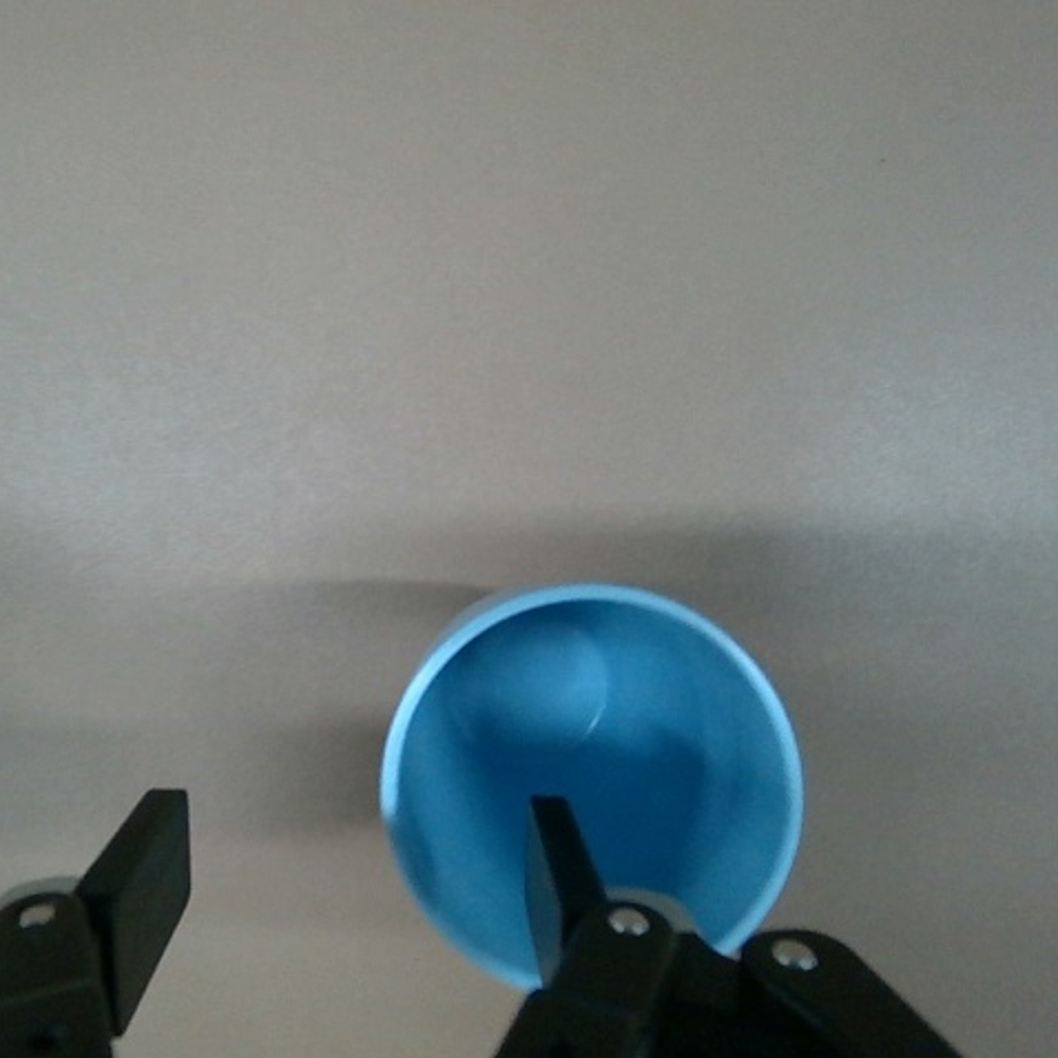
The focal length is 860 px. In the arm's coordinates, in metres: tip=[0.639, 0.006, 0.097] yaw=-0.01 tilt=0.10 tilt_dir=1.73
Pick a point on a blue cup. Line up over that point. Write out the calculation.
Blue cup: pixel (596, 696)
Going straight down, the gripper lands at: (383, 745)
Offset right in the image ≈ 0.066 m
Offset up in the image ≈ 0.015 m
Image right, in the arm's axes = (cos(yaw), sin(yaw)) = (cos(-0.01), sin(-0.01)) = (1.000, -0.010)
Image up, in the arm's axes = (-sin(yaw), cos(yaw)) = (0.010, 1.000)
Move = offset right * image right + offset up * image up = 0.066 * (1.000, -0.010) + 0.015 * (0.010, 1.000) = (0.066, 0.014) m
Target = tip + move = (0.639, 0.006) + (0.066, 0.014) = (0.705, 0.020) m
Distance to move = sqrt(0.066^2 + 0.014^2) = 0.067 m
Lined up before the move (within 0.02 m)? 0.067 >= 0.02, so no
